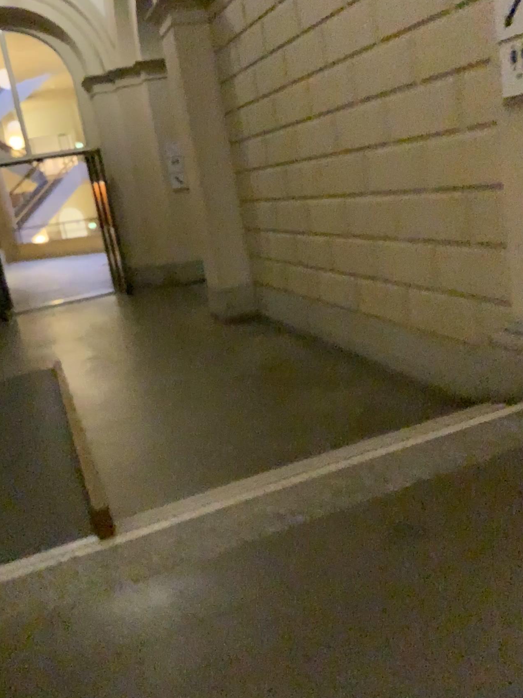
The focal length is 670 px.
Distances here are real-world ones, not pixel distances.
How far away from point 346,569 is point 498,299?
74.8 inches

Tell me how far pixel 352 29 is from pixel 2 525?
10.7 feet

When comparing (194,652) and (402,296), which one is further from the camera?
(402,296)

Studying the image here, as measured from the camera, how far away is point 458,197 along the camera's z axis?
3369mm

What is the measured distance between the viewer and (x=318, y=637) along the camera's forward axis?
1576 mm

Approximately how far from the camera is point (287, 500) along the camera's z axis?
7.26ft

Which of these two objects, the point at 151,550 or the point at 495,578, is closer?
the point at 495,578

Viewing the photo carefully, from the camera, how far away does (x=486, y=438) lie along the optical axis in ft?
7.95

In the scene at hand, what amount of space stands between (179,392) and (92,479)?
197cm

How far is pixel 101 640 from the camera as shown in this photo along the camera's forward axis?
169cm

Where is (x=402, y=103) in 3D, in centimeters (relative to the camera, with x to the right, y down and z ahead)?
(77, -134, 360)

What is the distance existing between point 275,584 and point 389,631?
351 mm

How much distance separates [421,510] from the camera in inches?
79.8

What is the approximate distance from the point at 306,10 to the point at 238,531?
143 inches

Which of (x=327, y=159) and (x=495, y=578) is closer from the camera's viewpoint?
(x=495, y=578)

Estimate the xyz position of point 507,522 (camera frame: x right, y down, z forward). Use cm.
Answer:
(69, 49, 189)

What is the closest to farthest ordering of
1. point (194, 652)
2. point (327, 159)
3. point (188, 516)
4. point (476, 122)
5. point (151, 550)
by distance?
point (194, 652) < point (151, 550) < point (188, 516) < point (476, 122) < point (327, 159)

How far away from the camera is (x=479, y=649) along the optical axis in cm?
147

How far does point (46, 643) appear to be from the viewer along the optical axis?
1718 mm

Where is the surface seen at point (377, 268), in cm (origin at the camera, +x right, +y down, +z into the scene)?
(76, -53, 438)

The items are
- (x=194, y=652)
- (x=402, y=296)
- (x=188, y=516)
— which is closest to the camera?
(x=194, y=652)

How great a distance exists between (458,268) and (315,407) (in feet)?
3.94

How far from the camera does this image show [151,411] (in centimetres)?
448
